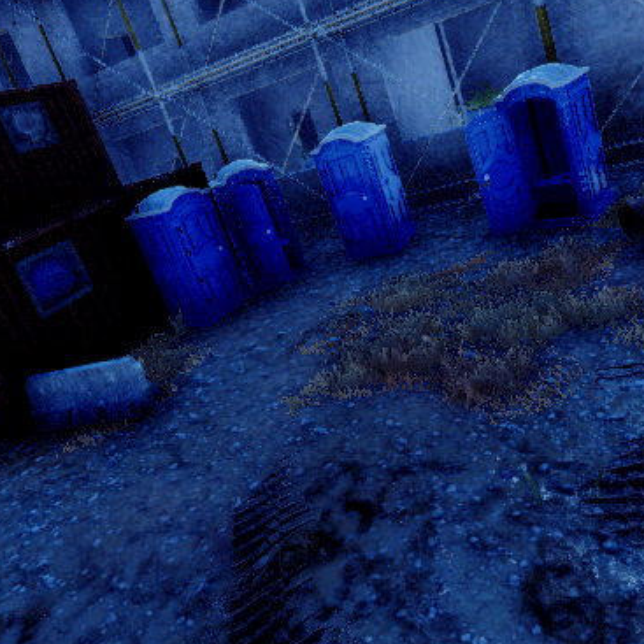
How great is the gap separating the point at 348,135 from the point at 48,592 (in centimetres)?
758

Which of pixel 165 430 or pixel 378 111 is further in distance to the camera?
pixel 378 111

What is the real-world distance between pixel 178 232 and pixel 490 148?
5.38 meters

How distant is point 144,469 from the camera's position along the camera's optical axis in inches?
259

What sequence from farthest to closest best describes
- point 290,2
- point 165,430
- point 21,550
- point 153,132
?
point 153,132, point 290,2, point 165,430, point 21,550

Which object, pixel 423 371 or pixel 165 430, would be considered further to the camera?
pixel 165 430

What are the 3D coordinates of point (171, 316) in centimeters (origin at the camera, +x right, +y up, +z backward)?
(-291, 18, -1115)

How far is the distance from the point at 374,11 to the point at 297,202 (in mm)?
5472

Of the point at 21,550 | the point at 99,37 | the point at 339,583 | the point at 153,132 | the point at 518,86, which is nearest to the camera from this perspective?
the point at 339,583

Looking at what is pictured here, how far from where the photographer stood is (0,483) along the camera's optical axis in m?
7.52

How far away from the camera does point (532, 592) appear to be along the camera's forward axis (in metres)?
3.66

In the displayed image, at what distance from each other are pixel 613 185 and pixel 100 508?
9.26 m

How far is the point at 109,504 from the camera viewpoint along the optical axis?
6.20 metres

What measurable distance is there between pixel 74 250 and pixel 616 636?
347 inches

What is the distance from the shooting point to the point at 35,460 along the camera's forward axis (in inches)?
305

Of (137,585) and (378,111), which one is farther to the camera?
(378,111)

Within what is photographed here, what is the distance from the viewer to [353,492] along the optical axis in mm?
5006

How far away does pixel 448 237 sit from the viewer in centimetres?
1007

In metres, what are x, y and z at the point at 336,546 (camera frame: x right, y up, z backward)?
(0.12, -1.66, -4.55)

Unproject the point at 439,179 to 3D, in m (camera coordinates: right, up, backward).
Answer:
(2.66, 3.24, -12.21)

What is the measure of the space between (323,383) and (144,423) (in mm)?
2500

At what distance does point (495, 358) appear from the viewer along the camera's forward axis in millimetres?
6015

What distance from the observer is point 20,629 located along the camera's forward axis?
511cm
